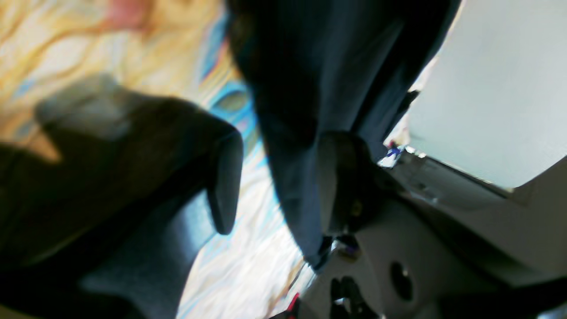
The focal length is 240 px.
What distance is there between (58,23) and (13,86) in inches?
0.59

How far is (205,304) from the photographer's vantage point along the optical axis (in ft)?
0.59

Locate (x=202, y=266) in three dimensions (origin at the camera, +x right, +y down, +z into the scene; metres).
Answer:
(-0.053, 0.065, 0.150)

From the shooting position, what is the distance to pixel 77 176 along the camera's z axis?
0.213 ft

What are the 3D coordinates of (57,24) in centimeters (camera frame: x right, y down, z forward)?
(-4.5, -2.7, 4.6)

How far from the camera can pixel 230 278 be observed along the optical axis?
195 mm

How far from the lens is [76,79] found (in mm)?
53

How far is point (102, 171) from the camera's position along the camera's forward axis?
70 millimetres

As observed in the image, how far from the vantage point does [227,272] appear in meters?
0.19

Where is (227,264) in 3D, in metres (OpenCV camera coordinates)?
(-0.045, 0.076, 0.177)

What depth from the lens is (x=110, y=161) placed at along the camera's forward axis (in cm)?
7.0

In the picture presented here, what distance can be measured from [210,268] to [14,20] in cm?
15.3

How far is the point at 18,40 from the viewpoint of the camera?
0.141 feet

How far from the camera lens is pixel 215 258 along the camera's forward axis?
0.16 metres
